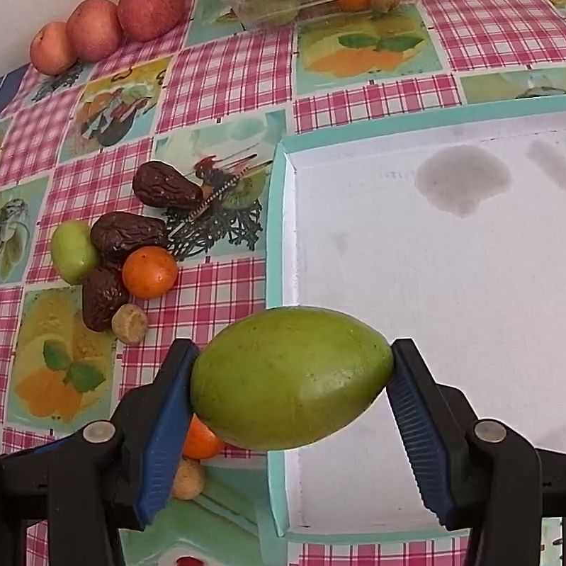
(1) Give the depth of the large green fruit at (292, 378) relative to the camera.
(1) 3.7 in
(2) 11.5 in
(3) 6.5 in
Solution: 1
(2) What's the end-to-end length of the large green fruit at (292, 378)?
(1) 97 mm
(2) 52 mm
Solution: 2
